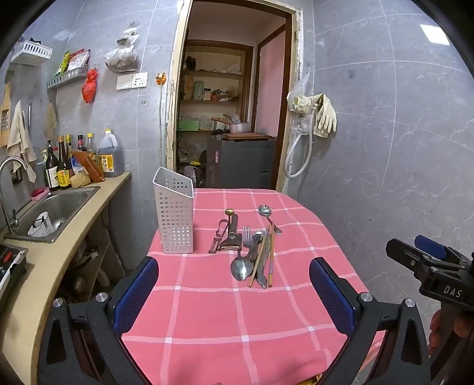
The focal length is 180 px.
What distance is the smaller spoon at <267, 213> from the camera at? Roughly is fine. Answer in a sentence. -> The range from the camera to the smaller spoon at <267, 213> is 58 centimeters.
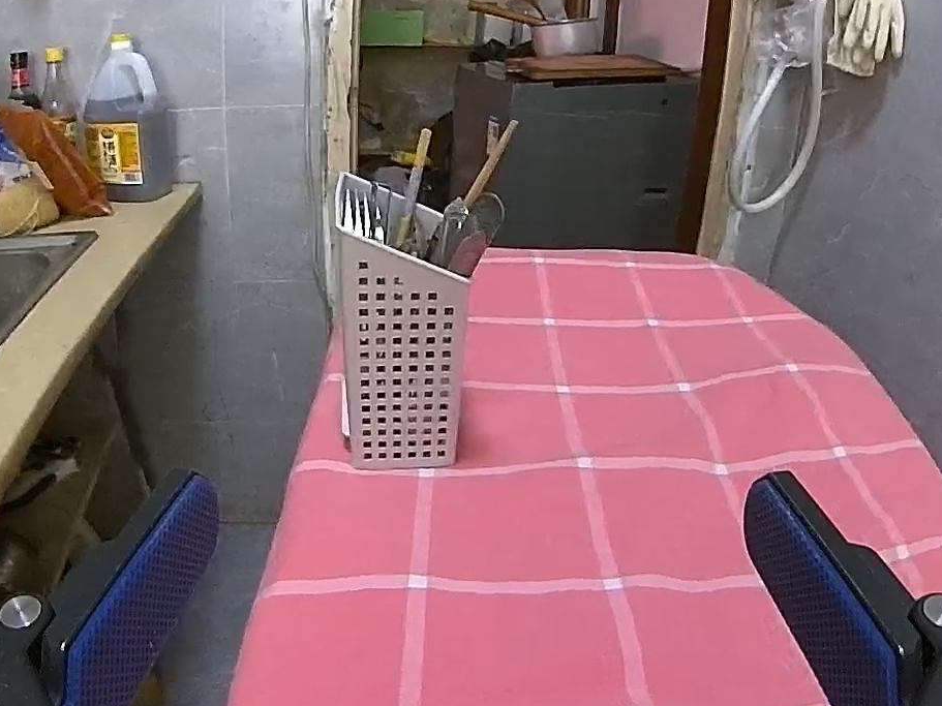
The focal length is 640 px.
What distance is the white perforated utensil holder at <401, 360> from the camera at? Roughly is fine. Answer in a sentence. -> The range from the camera to the white perforated utensil holder at <401, 360> is 37 centimeters.
